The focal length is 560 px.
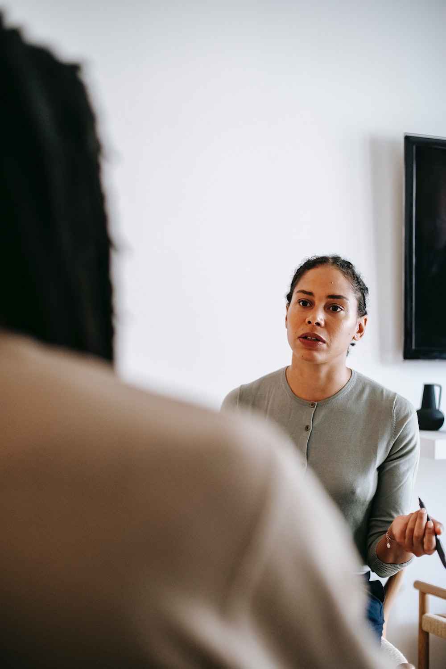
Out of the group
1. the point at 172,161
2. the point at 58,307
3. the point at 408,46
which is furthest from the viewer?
the point at 408,46

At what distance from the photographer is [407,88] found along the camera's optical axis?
2.33 metres

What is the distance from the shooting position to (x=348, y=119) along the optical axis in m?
2.22

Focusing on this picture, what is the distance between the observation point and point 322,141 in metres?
2.18

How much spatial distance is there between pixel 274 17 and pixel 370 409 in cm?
151

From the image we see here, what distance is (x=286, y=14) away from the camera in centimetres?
211

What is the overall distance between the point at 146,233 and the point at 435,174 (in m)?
1.20

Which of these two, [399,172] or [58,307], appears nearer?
[58,307]

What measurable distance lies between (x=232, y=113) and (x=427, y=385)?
1.26 meters

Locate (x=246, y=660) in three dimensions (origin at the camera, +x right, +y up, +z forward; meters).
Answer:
(0.01, -0.15, 0.27)

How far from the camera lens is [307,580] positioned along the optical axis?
27 centimetres

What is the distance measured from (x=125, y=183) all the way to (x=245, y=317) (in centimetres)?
63

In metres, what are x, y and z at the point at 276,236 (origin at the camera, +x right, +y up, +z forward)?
(0.20, 0.37, 2.12)

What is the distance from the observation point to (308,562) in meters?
0.27

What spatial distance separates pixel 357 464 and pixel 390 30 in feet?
5.99

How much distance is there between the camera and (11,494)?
0.27m

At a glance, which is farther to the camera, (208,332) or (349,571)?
(208,332)

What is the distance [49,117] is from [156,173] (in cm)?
168

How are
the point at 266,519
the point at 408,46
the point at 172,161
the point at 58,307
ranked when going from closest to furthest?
the point at 266,519, the point at 58,307, the point at 172,161, the point at 408,46

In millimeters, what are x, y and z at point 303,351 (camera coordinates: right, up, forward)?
(215, -45, 1517)

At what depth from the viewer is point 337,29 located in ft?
7.22

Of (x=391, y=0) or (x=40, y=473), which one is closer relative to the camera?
(x=40, y=473)

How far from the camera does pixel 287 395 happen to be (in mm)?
1557
